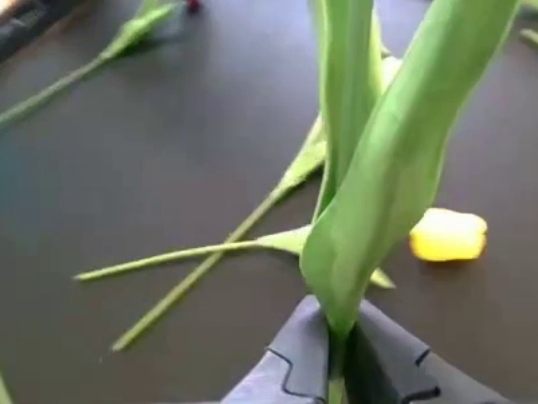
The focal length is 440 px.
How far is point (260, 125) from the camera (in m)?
0.413
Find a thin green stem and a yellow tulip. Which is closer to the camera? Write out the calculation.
Thin green stem: at (36, 99), depth ≈ 51.3 cm
Yellow tulip: at (448, 234), depth ≈ 29.2 cm
Depths: 29.2 < 51.3
Answer: yellow tulip
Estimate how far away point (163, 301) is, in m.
0.356
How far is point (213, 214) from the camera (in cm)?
38.2
